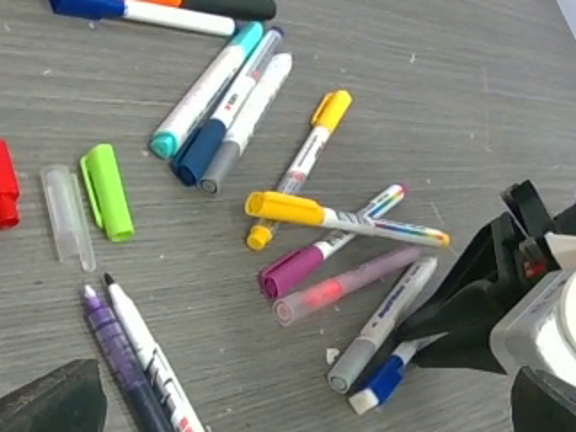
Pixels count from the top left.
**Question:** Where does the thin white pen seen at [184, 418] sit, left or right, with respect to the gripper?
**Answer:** left

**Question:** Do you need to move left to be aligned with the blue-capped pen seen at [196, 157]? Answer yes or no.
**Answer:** yes

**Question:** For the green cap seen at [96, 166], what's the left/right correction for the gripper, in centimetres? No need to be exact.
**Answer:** left 9 centimetres

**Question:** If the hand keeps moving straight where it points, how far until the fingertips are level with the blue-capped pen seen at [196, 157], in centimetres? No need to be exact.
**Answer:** about 18 centimetres

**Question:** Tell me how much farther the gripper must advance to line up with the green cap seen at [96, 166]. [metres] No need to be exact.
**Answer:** about 0.15 metres

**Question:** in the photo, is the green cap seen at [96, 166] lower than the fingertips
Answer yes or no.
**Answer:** no

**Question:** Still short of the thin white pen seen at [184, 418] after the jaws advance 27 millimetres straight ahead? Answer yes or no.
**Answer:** yes

